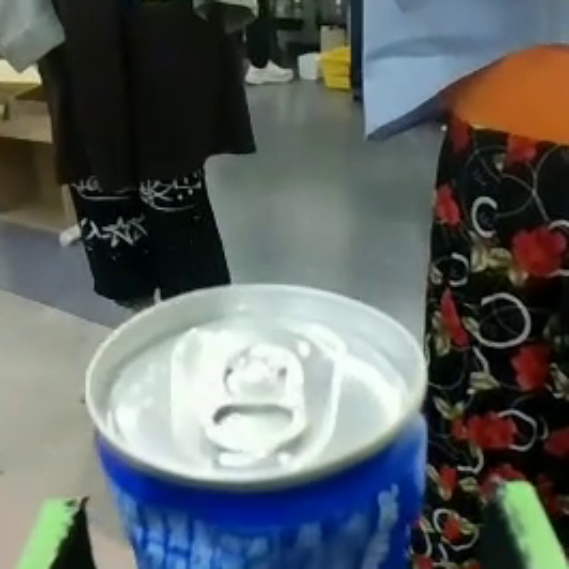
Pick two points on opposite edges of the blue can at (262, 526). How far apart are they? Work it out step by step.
True size ≈ 4.4 cm
Edge pixels: (122, 526), (411, 526)
Apparent size = 411 - 122 = 289 px
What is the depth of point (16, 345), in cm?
197.9
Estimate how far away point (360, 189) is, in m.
2.829
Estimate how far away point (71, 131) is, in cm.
140.5
